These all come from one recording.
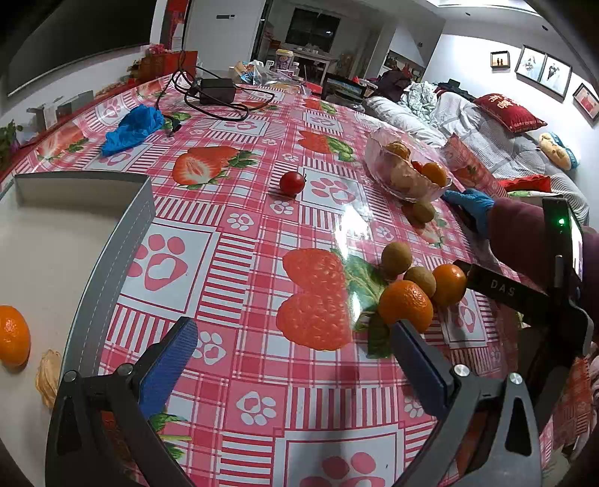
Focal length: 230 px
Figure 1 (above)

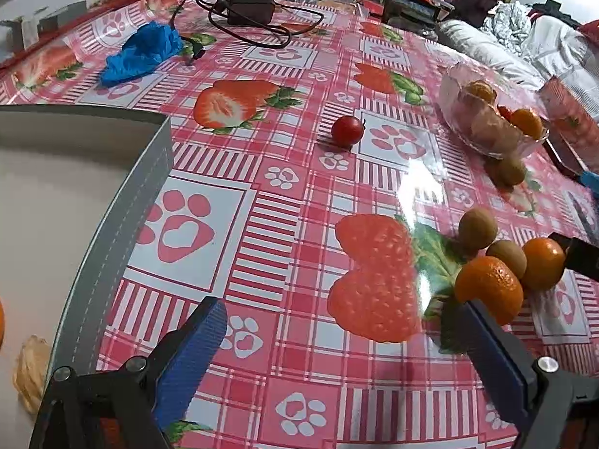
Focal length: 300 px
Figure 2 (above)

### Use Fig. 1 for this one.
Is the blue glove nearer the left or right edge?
Right

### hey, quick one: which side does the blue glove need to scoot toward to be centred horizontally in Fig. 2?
Right

